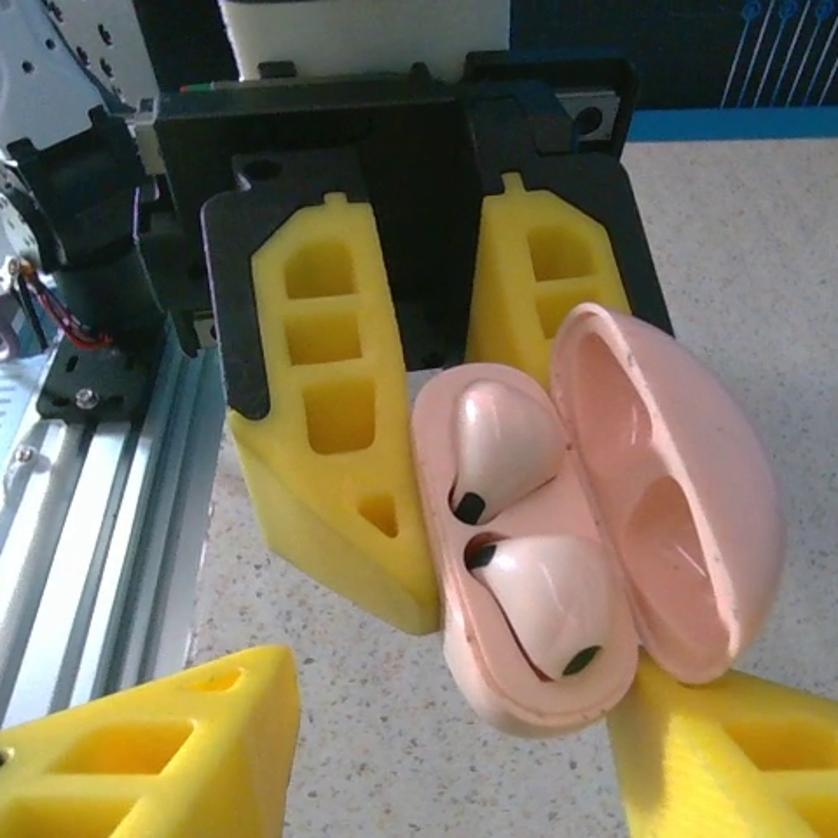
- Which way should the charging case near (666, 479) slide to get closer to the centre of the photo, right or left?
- left
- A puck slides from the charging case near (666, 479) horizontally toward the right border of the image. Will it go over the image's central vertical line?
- no
